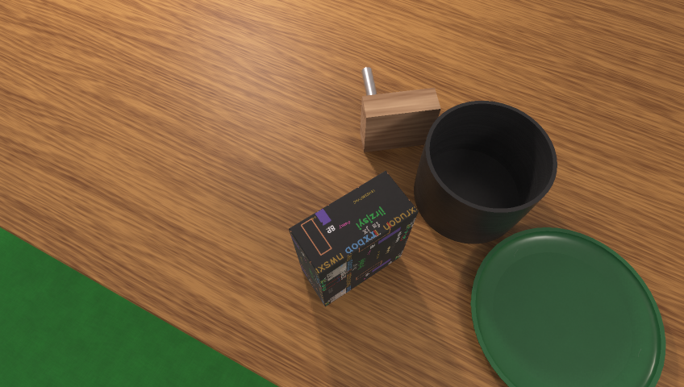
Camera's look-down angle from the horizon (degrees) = 64
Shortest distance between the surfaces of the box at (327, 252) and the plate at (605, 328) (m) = 0.087
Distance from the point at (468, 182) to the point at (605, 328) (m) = 0.225
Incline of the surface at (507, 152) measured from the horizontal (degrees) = 89
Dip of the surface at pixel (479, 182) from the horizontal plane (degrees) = 0
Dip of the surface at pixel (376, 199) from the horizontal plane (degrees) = 0
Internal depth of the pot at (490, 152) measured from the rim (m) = 0.097
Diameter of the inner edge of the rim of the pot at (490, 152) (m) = 0.133
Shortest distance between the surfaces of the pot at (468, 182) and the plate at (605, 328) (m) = 0.006
